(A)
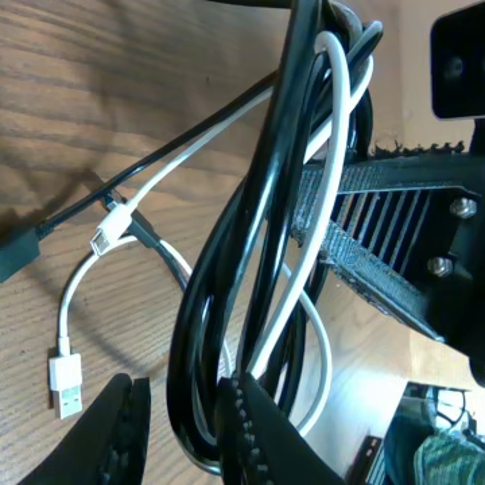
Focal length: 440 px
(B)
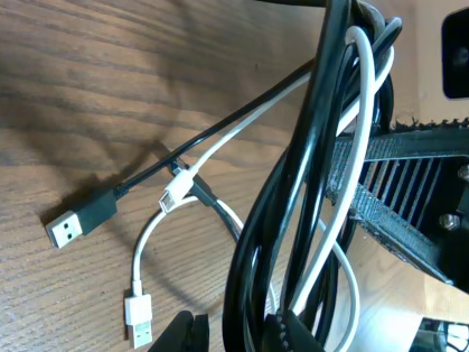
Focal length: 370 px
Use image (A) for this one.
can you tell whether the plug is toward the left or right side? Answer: left
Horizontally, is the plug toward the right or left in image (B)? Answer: left
